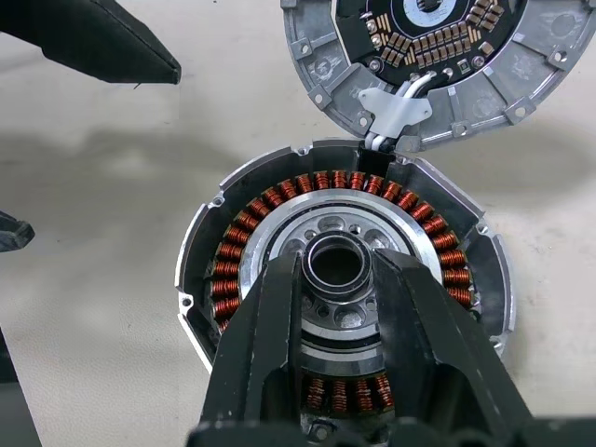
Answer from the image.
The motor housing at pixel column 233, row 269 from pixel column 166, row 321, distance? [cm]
3.9 cm.
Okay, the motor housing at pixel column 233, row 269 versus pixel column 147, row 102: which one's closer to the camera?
The motor housing at pixel column 233, row 269.
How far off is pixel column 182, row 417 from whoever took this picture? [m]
0.113 m.
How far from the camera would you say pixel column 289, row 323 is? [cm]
6.8 cm.
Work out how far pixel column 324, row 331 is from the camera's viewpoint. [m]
0.097 m.
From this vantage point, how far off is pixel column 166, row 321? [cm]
12.7 cm.
